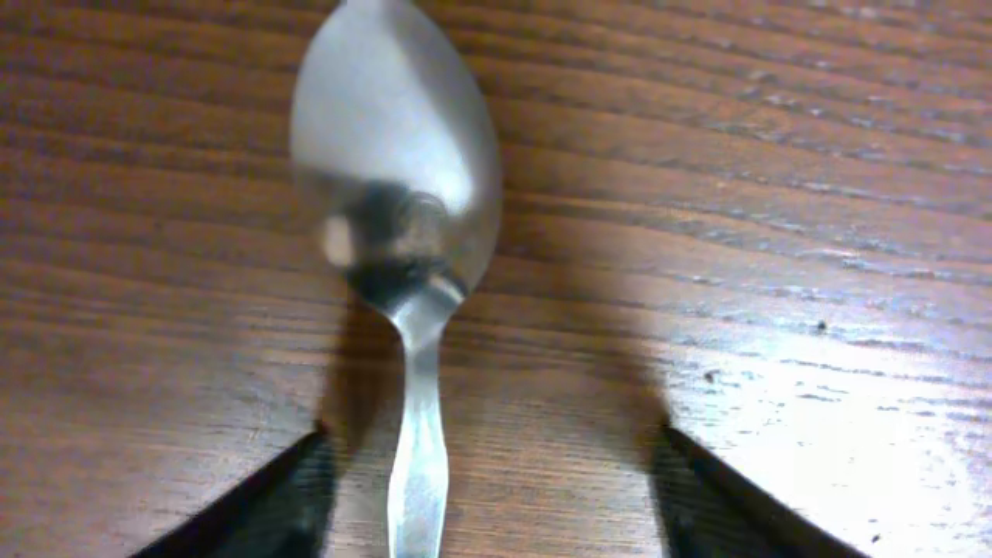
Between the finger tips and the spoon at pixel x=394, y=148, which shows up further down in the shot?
The finger tips

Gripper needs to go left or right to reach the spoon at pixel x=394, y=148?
Left

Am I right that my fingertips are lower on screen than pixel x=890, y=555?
No

